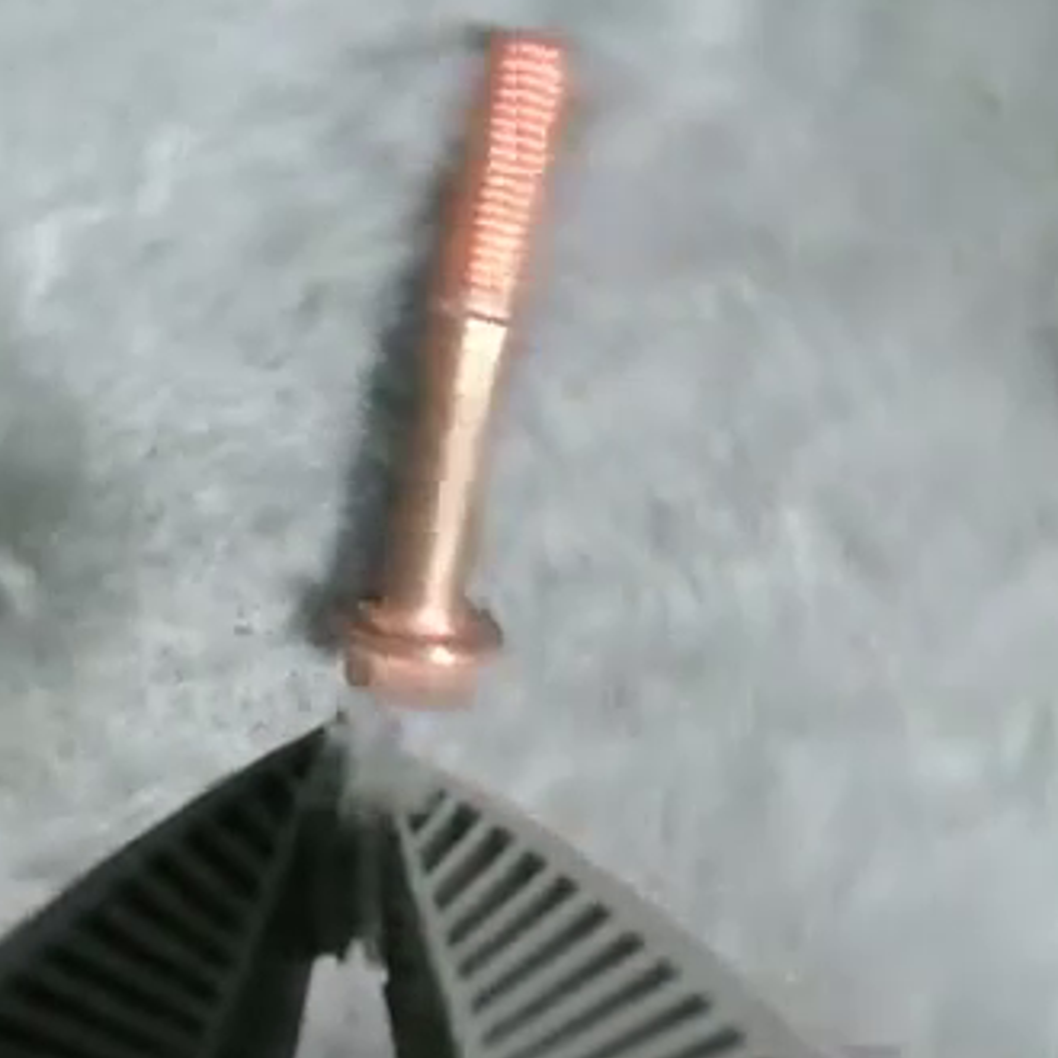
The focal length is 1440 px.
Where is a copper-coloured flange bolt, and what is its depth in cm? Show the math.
Location: (421, 642)
Opposite edges: (406, 704), (563, 53)
Apparent span = √((563 - 406)² + (704 - 53)²) = 670 px
Physical span ≈ 7.3 cm
Depth = focal length × physical span / apparent span = 1440 × 7.3 / 670 = 15.7 cm
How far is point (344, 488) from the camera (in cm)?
16.7
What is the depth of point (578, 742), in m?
0.18
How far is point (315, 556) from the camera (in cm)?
17.0
